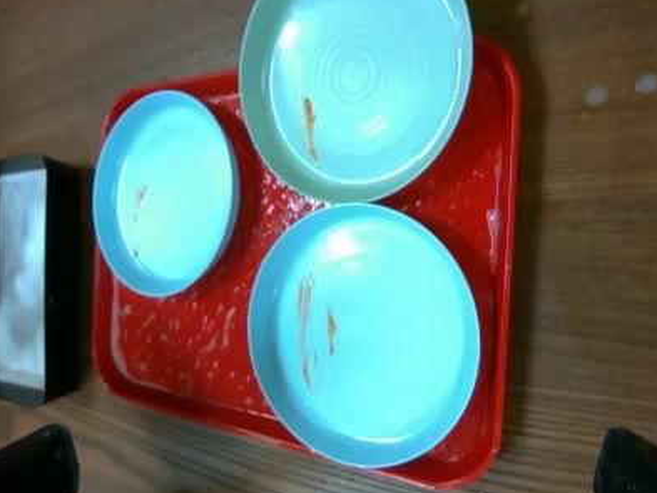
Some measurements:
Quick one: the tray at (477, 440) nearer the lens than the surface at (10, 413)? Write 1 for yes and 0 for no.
1

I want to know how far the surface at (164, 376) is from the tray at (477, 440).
~29.6 centimeters

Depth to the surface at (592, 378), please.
Depth: 31.5 centimeters.

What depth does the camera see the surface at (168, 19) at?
I'd say 52.0 centimeters.

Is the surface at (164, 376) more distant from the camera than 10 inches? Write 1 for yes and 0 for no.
1

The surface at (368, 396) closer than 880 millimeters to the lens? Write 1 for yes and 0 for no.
1

